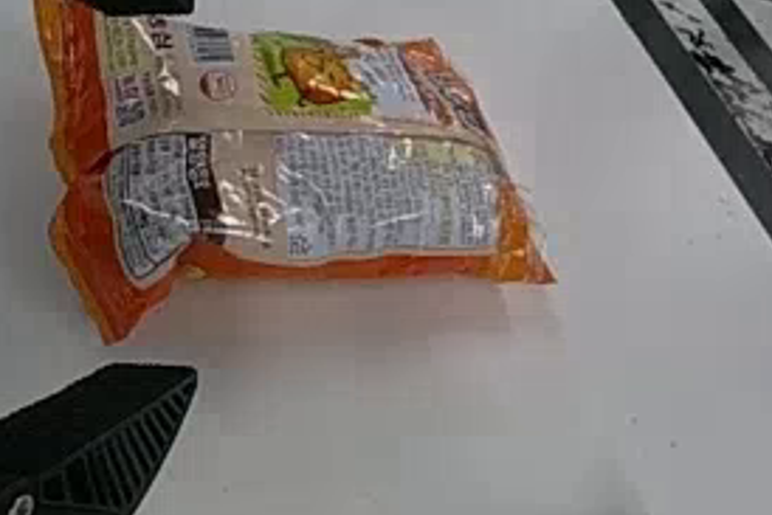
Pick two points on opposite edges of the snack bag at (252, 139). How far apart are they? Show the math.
Actual size ~ 20.6 cm
Edges: (56, 166), (478, 109)
Size in pixels = sqrt((478 - 56)**2 + (166 - 109)**2) = 426 px
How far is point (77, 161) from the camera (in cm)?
24.2
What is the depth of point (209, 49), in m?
0.262
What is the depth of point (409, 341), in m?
0.301
